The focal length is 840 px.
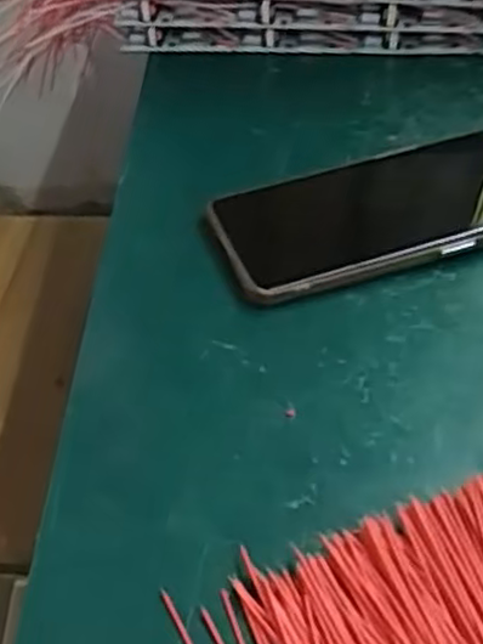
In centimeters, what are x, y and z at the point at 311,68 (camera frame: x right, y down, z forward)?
(4.3, -15.6, 53.6)

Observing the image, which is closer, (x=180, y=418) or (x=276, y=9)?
(x=180, y=418)

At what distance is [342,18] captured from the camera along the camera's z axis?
0.536 meters

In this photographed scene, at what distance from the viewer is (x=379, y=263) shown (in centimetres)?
39.3

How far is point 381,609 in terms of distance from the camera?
0.879ft

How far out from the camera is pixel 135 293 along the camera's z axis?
1.296 ft

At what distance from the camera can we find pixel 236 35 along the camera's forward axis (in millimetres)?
550

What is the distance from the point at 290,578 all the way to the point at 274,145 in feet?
0.872

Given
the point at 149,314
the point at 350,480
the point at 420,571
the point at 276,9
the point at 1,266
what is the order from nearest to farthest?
the point at 420,571
the point at 350,480
the point at 149,314
the point at 276,9
the point at 1,266

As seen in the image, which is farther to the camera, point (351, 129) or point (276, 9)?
point (276, 9)

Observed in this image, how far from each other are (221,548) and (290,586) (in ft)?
0.093

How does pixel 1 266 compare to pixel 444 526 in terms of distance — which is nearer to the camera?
pixel 444 526

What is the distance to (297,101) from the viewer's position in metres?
0.510

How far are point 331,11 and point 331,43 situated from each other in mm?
18

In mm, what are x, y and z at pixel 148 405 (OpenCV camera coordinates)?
(-38, 34, 343)

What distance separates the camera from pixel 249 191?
43.5cm

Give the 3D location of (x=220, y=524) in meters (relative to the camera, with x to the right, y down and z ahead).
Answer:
(-0.008, 0.073, 0.299)

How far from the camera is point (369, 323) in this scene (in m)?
0.374

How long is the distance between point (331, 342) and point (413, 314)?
1.61 inches

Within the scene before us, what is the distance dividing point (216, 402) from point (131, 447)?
1.64 inches

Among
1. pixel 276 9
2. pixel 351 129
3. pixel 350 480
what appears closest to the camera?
pixel 350 480

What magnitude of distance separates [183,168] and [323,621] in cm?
27.9

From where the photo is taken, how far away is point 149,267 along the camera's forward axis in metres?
0.404
